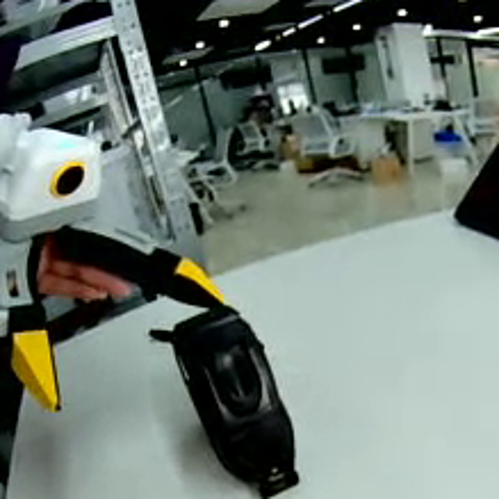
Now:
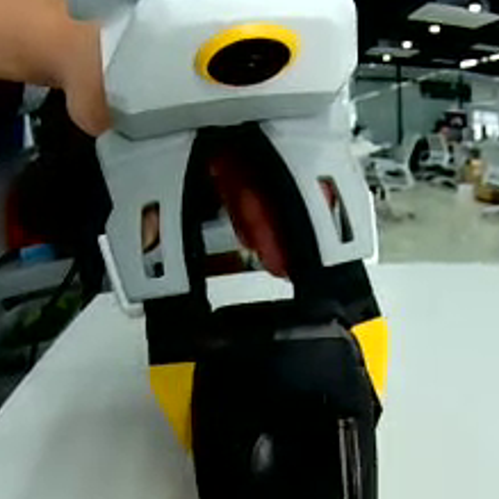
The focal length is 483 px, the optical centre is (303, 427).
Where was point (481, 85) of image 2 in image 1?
[280, 62]
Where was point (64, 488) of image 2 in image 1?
[96, 468]
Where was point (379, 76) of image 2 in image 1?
[180, 81]
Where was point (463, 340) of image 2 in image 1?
[308, 302]
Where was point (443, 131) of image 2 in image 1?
[252, 116]
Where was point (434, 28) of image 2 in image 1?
[223, 22]
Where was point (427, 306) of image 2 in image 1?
[278, 287]
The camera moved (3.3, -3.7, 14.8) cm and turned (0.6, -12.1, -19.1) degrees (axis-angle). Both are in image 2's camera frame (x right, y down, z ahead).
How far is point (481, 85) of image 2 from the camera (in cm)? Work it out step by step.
In image 1: (280, 62)
Lens distortion: too large to triangulate
Estimated depth ~ 435.8 cm
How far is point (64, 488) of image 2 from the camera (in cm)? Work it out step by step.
In image 1: (96, 468)
Lens distortion: too large to triangulate
Estimated depth ~ 21.7 cm
